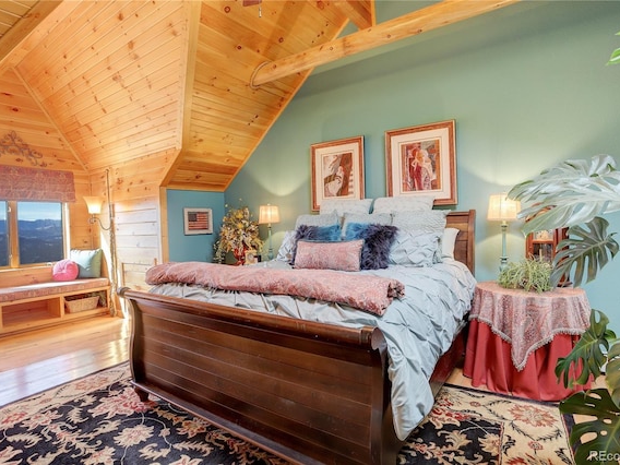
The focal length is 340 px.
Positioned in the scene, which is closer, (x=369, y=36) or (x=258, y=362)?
(x=258, y=362)

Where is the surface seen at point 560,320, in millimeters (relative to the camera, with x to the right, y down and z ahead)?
(1555, 545, 2133)

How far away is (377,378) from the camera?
133cm

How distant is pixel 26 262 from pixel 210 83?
11.3ft

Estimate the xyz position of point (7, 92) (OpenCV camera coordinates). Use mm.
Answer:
(-3587, -1661, 4094)

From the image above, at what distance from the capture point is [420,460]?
65.3 inches

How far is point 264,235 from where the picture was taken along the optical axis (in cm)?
462

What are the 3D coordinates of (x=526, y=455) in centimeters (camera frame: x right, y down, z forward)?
(105, 108, 166)

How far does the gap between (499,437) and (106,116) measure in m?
4.75

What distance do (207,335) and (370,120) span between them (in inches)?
110

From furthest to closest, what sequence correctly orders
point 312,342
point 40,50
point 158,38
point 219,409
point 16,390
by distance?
point 40,50
point 158,38
point 16,390
point 219,409
point 312,342

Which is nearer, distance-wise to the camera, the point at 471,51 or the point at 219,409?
the point at 219,409

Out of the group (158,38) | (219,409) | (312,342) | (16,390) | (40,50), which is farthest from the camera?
(40,50)

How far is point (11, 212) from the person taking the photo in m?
4.38

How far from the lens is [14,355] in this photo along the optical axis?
332cm

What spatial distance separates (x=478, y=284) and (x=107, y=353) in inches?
133

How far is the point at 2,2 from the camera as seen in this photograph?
1.94 m

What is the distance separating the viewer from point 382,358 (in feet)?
4.36

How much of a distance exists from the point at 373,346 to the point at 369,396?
24 cm

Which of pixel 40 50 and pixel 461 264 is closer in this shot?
pixel 461 264

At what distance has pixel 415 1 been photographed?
132 inches

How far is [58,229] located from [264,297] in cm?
446

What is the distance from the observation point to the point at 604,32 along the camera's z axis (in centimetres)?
260
